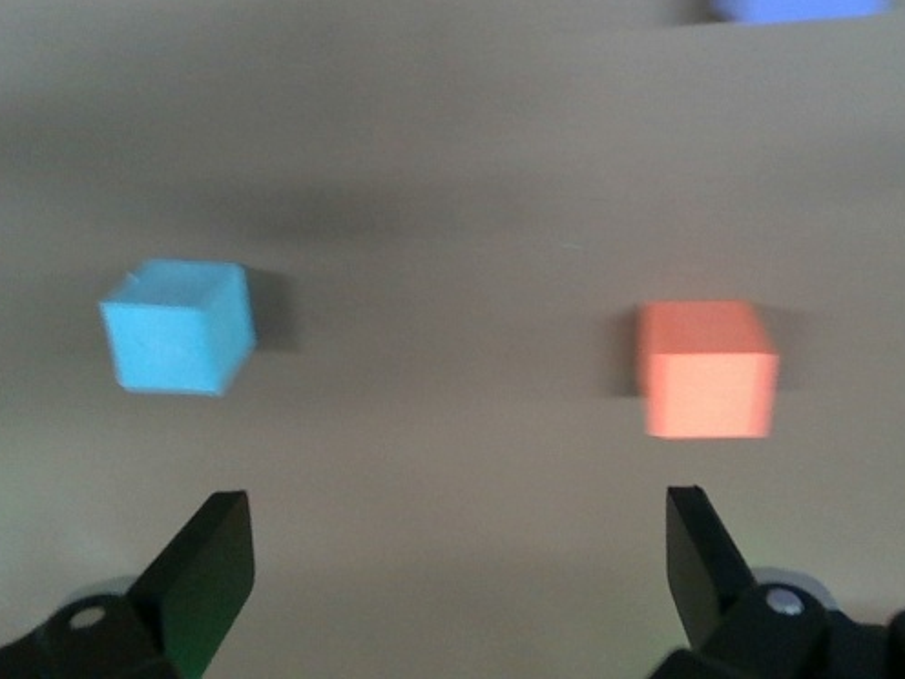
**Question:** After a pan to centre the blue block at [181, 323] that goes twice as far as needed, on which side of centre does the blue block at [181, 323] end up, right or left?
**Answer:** right

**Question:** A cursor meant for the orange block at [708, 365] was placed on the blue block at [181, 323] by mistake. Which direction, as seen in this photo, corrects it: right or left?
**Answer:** right

